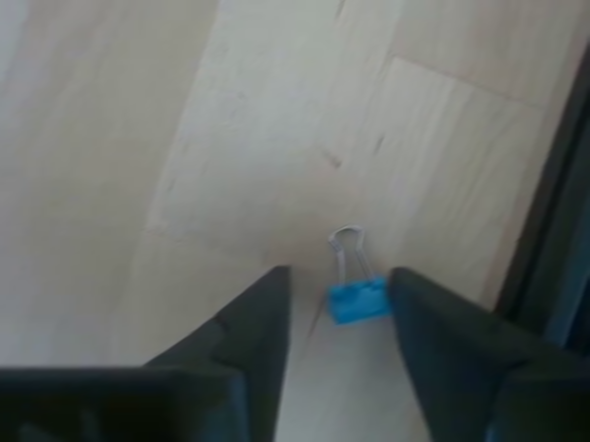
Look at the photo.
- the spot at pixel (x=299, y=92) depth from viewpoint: 10 cm
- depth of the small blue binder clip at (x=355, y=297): 11 cm
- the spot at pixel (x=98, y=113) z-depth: 10 cm
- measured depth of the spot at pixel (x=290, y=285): 10 cm
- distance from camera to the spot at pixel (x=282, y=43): 10 cm
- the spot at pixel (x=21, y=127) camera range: 10 cm
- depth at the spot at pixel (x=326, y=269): 11 cm
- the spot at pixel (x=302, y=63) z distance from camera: 10 cm
